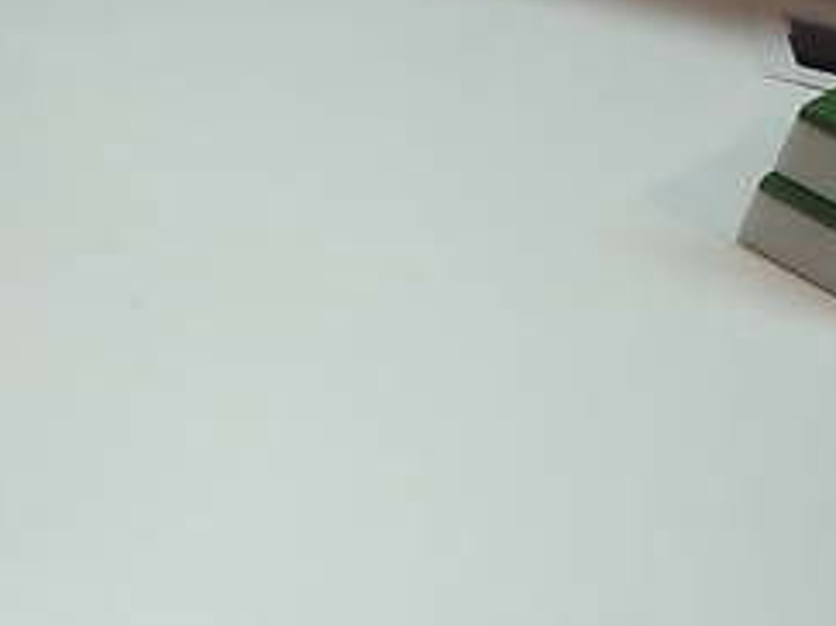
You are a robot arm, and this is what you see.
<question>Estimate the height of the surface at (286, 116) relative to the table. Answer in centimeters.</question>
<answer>About 0.0 centimetres.</answer>
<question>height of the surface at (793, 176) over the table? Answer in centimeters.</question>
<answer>About 2.6 centimetres.</answer>
